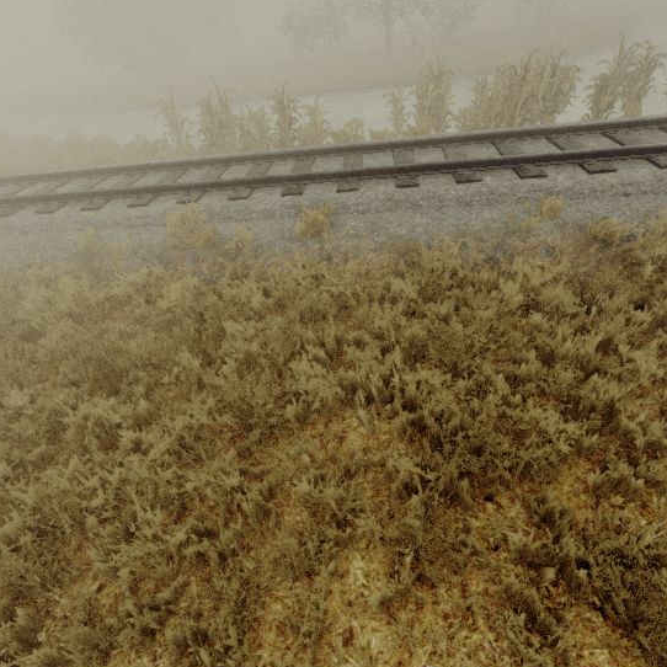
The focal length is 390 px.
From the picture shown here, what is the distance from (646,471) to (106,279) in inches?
273

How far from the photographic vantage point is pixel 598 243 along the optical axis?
5.14 metres

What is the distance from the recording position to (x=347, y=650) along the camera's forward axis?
2612 mm

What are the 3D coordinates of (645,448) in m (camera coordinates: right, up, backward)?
(2.56, -0.93, -3.36)

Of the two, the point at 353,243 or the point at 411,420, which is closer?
the point at 411,420

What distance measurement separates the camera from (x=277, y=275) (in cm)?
567

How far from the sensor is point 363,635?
2.46m

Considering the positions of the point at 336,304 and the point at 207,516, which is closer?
the point at 207,516

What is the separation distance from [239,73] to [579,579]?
29001mm

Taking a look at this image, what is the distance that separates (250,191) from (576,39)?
79.8ft

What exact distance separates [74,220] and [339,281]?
17.5 ft

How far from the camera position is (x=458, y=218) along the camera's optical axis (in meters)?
5.78

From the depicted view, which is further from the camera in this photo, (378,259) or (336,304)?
(378,259)

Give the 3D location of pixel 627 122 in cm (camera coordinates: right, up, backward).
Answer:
(548, 397, -729)

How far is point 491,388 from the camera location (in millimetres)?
3582

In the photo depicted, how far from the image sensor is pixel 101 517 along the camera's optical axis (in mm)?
3082

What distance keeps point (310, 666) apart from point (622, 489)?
2.56m

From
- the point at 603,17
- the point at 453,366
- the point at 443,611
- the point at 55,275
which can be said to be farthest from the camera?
the point at 603,17

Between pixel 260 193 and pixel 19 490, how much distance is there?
219 inches

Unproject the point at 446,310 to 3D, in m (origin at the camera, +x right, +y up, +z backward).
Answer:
(1.30, 0.28, -4.60)

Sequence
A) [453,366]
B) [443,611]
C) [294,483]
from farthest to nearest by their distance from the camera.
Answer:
[453,366]
[294,483]
[443,611]

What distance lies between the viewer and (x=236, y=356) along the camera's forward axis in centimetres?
434

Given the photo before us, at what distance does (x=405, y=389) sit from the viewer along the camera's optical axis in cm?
387
